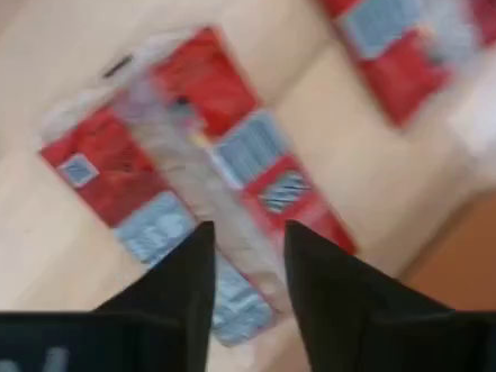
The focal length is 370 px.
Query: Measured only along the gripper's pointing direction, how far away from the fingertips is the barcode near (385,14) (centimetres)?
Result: 11.1 centimetres ahead.
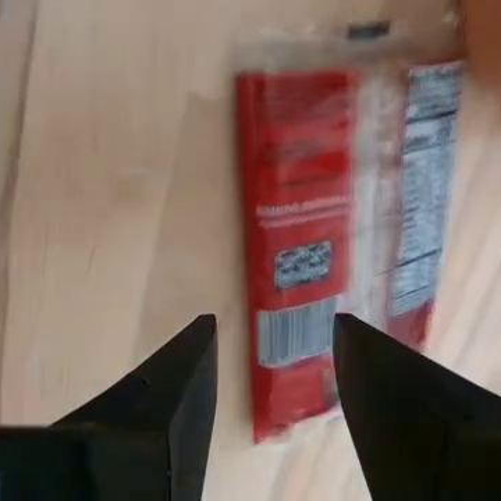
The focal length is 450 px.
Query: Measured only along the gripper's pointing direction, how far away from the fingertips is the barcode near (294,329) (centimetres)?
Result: 7.3 centimetres ahead.
